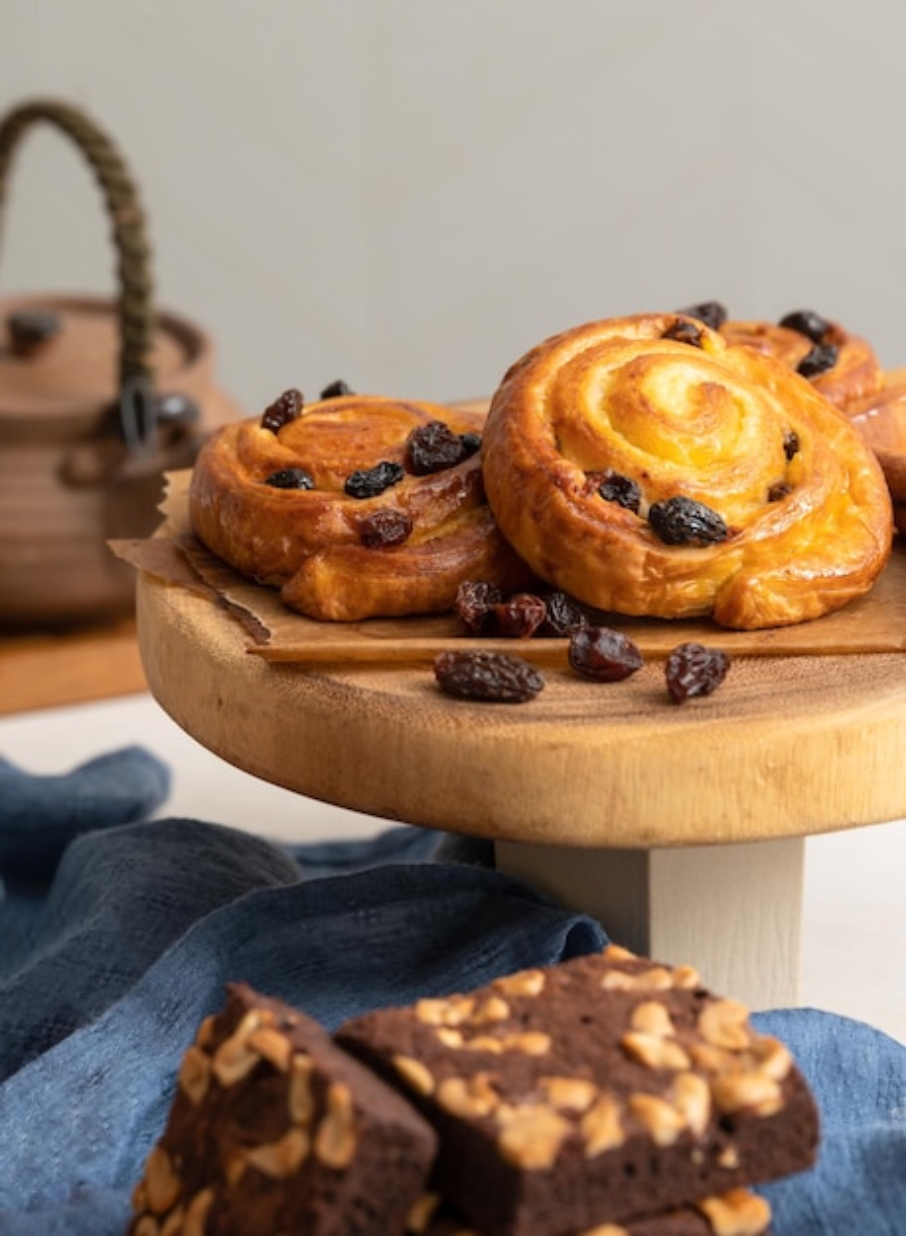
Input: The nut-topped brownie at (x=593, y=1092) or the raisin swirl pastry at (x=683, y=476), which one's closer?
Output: the nut-topped brownie
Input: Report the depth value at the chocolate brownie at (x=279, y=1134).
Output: 54.3 cm
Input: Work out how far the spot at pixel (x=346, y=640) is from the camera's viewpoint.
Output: 64.9 cm
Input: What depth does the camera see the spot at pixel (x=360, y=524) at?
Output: 67.1 cm
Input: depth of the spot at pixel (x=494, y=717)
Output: 61.6 cm
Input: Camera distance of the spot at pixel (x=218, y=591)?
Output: 68.8 cm
